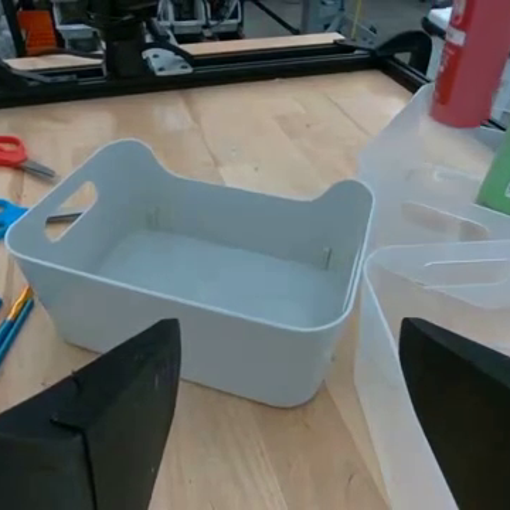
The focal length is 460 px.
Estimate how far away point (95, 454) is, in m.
0.061
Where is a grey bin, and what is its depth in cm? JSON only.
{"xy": [200, 269], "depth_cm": 34.9}
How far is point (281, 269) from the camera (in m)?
0.349
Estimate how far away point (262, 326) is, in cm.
20.8
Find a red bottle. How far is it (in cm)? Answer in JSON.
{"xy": [478, 57], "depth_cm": 34.5}
